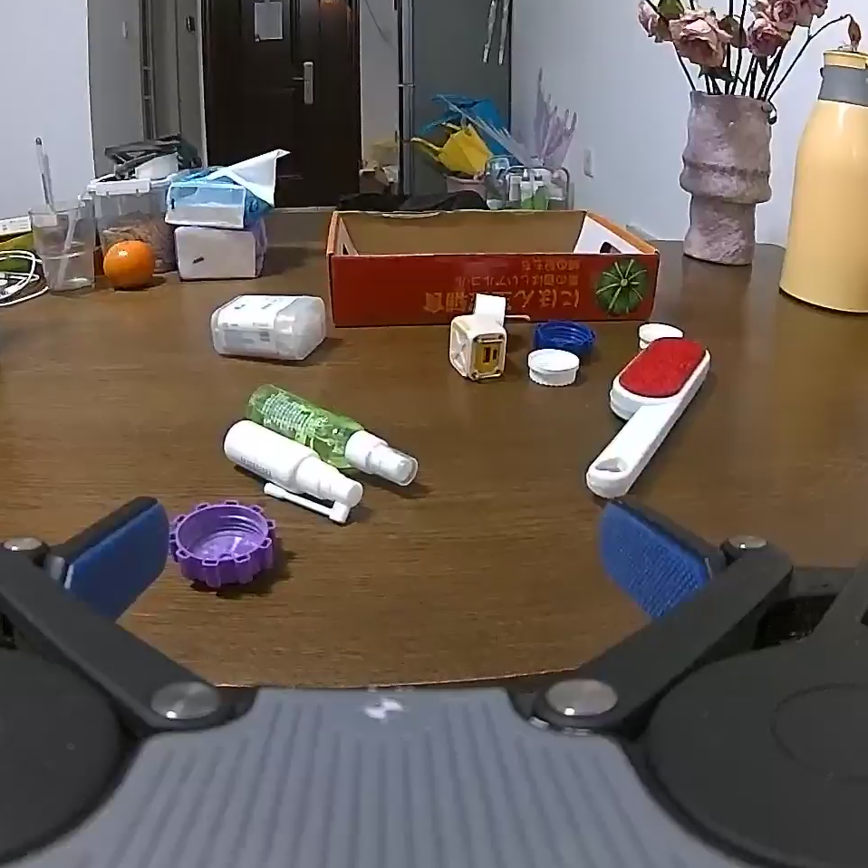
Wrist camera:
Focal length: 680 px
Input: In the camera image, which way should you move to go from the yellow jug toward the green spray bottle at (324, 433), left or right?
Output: Left.
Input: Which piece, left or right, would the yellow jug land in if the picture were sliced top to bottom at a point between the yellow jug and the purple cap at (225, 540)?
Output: Right.
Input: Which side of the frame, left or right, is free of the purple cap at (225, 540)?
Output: Right.
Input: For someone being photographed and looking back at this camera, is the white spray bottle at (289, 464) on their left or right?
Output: Right.
